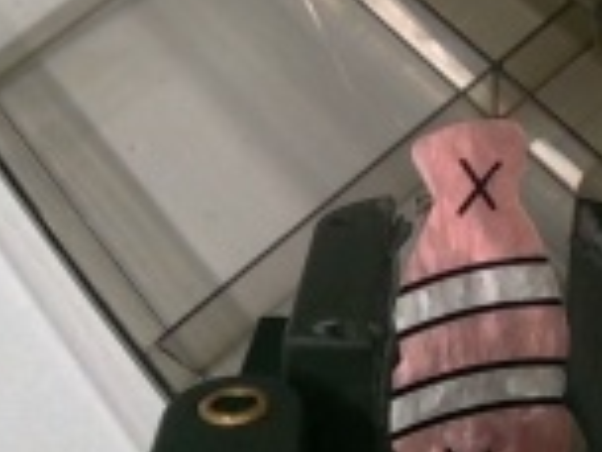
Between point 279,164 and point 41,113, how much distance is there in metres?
0.047

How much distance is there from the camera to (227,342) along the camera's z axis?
135 millimetres

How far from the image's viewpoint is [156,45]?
0.545ft

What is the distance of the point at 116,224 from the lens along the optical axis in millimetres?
152

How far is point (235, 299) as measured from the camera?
0.447 feet

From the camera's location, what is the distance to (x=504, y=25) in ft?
0.501

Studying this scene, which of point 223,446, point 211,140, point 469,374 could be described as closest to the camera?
point 223,446

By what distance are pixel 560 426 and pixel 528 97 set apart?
0.075 meters

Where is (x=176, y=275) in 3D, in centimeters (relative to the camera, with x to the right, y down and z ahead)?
(-2.0, 0.8, 14.6)

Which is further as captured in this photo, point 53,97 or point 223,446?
point 53,97

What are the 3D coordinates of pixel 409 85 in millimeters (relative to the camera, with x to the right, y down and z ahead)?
(20, -25, 152)

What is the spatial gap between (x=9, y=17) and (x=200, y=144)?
0.142 feet

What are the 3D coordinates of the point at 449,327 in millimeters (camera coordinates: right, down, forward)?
(15, 10, 87)

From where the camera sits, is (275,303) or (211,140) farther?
(211,140)

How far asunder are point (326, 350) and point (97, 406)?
7.9cm

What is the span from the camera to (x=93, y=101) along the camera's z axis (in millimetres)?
164

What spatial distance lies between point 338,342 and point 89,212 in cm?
9.4

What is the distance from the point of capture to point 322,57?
15.8 cm

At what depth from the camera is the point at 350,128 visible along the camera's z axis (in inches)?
5.94

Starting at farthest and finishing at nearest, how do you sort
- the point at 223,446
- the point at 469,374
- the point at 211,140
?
1. the point at 211,140
2. the point at 469,374
3. the point at 223,446

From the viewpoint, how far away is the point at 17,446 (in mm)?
139

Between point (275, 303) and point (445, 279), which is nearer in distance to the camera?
point (445, 279)
